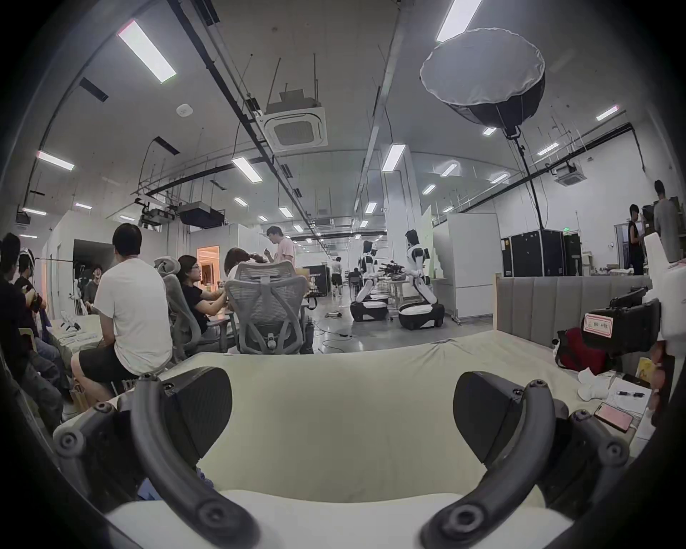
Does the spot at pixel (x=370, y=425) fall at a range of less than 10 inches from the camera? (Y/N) N
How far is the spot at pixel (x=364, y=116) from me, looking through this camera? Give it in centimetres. 416 centimetres
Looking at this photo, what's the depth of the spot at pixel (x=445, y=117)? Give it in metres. 3.97 metres
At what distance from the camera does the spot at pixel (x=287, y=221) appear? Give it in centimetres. 839 centimetres
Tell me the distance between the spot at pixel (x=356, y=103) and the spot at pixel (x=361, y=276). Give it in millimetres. 4090 millimetres
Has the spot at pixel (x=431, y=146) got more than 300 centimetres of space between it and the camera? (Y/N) Y
